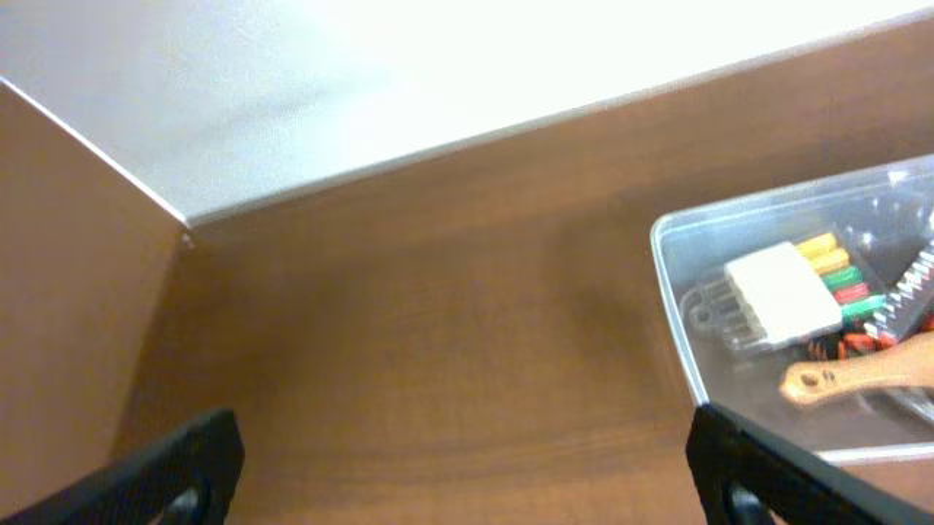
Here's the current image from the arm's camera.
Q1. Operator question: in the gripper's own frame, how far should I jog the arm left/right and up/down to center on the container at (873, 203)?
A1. 31.2 centimeters to the right, then 4.5 centimeters down

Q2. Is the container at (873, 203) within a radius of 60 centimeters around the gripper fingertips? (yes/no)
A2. yes

